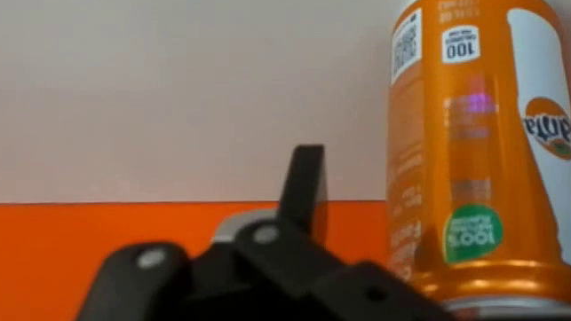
What's the 3D distance the spot at column 141, row 57 to the spot at column 430, row 277?
Answer:
14.2 centimetres
Identify the one closer to the camera: the spot at column 141, row 57 or the spot at column 423, row 106.
Answer:
The spot at column 423, row 106
What's the depth to the spot at column 118, row 168?
Answer:
31.3 centimetres
Depth check: which is nearer the camera, the spot at column 545, row 108 or the spot at column 26, row 314?
Answer:
The spot at column 545, row 108
How far from the camera would you say the spot at column 416, row 158 is?
Answer:
16.5 centimetres
